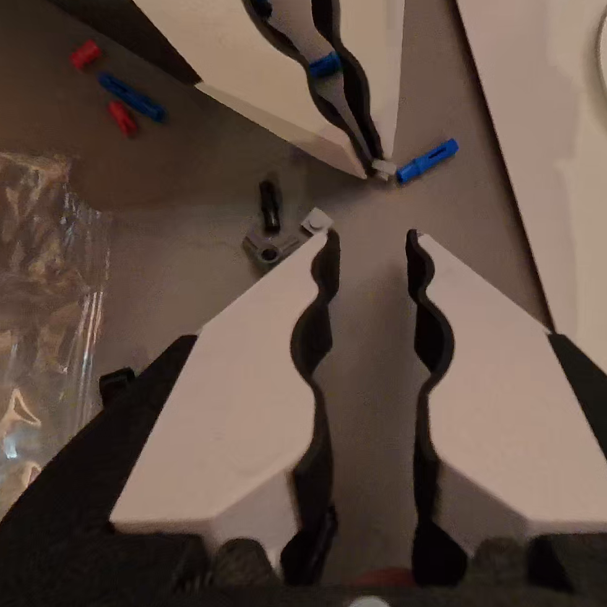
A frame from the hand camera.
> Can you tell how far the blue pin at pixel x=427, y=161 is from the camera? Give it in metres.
0.164 metres
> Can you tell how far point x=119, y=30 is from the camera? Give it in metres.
0.112 metres
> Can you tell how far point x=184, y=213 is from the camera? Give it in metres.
0.172 metres
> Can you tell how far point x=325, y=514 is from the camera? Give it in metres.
0.153 metres
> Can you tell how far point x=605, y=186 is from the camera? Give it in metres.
0.160 metres
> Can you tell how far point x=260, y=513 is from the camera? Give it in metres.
0.069 metres
